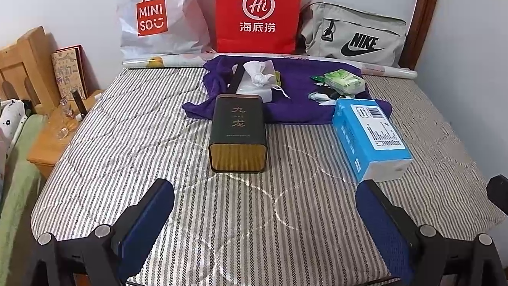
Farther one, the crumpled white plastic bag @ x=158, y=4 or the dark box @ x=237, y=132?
The farther one is the crumpled white plastic bag.
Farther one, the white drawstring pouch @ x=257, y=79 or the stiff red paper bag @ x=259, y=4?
The farther one is the stiff red paper bag.
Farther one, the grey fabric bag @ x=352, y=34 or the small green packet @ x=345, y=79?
The farther one is the grey fabric bag.
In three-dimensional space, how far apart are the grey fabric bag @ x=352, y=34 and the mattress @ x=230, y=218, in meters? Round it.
0.57 meters or so.
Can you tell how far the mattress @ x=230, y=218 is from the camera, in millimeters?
289 millimeters.
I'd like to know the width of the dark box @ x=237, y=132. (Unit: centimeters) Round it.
Around 8 centimeters, I'd say.
